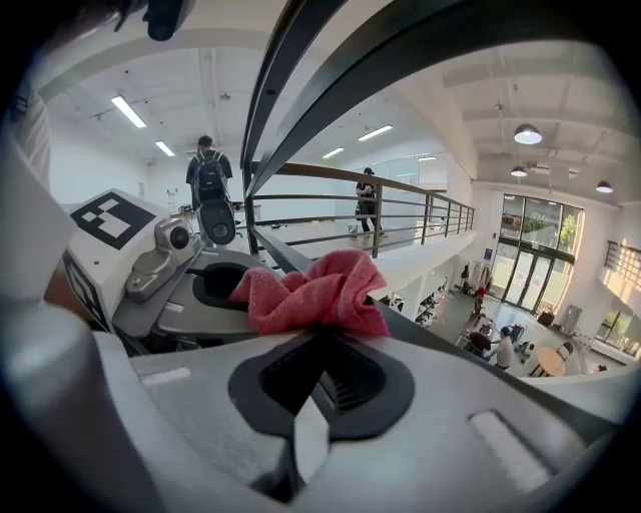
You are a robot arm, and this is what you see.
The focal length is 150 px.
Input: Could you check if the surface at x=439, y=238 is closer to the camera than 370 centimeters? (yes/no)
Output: yes
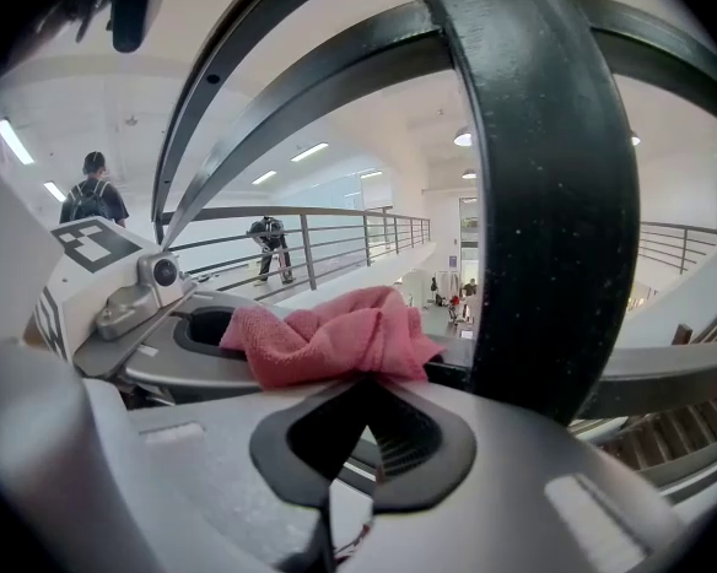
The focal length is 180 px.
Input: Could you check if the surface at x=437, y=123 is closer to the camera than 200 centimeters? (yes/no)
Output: no
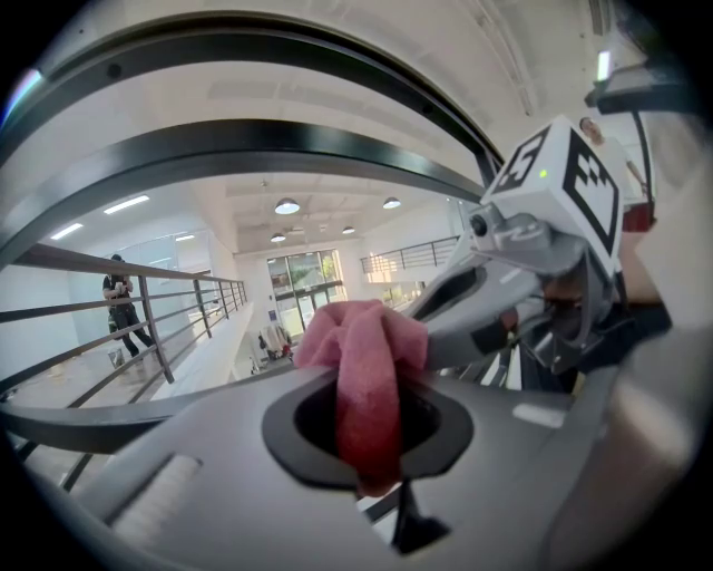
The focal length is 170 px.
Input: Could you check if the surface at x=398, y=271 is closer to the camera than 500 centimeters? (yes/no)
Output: no
